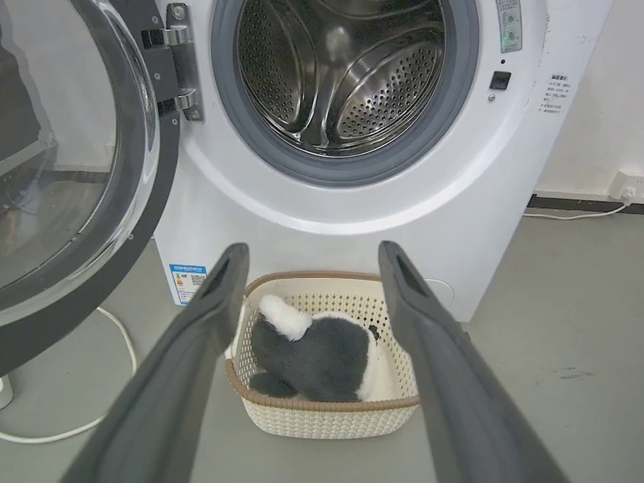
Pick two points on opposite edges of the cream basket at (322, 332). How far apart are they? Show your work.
Real span ≈ 25.5 cm
Edges: (322, 272), (322, 439)
Apparent span = 439 − 272 = 167 px
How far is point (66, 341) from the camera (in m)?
0.627
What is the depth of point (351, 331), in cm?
51.8
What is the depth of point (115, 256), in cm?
38.6
